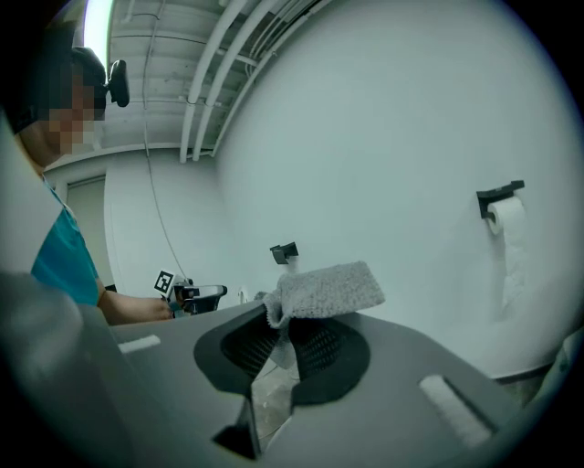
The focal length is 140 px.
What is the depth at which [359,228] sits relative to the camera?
0.613m

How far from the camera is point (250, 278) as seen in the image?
5.195ft

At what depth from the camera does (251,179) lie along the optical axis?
1166mm

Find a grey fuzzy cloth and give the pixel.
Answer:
(331,289)

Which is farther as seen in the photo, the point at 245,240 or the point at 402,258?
the point at 245,240

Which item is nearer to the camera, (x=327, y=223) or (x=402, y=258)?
(x=402, y=258)

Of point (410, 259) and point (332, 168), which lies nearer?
point (410, 259)

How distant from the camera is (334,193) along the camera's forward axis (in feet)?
2.190

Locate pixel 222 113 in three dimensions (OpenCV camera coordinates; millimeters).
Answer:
(-869, -1513, 1379)

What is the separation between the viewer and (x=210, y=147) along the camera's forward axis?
64.90 inches

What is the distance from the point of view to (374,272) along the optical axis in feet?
1.926

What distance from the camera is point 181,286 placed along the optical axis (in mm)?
289

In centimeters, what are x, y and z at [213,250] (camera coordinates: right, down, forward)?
(-92.7, 25.6, 157.7)

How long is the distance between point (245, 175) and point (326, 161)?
835 mm

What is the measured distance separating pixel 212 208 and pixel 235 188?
0.541 m

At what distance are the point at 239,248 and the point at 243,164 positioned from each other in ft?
3.168

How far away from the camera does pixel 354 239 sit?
2.097 feet

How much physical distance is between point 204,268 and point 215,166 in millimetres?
1386
